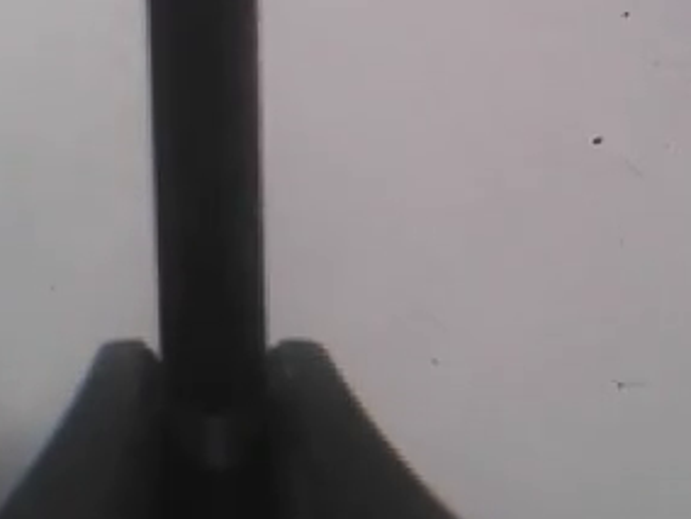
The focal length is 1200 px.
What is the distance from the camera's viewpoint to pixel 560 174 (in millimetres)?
353

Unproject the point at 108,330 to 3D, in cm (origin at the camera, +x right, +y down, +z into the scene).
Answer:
(-7.0, 2.1, 35.2)

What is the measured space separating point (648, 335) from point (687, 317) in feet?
0.035

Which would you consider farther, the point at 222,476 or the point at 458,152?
the point at 458,152

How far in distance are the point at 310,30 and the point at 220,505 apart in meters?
0.307

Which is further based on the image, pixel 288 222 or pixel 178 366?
pixel 288 222

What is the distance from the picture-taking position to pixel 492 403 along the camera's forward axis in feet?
1.061

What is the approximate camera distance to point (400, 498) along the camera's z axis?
3.56 inches

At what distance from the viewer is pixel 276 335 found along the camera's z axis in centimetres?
34.3

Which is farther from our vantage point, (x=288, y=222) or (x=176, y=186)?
(x=288, y=222)

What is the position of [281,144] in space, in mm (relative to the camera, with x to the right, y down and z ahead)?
(-20, -36, 374)

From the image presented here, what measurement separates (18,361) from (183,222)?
270 mm

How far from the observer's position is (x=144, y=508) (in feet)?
0.310

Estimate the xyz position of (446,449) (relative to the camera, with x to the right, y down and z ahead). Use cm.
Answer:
(2.5, 4.7, 31.9)

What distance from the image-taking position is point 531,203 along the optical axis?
350 mm

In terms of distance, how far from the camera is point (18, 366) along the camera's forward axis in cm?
35.1

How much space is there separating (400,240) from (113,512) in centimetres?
26.7

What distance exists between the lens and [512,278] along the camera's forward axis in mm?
340

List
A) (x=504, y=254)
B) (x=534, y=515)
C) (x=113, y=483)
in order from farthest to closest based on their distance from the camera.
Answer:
(x=504, y=254), (x=534, y=515), (x=113, y=483)

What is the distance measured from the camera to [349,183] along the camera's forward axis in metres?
0.363

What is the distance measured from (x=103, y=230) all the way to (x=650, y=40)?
176mm

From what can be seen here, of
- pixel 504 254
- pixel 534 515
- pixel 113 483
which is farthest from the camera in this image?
pixel 504 254

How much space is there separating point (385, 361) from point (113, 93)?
136 millimetres
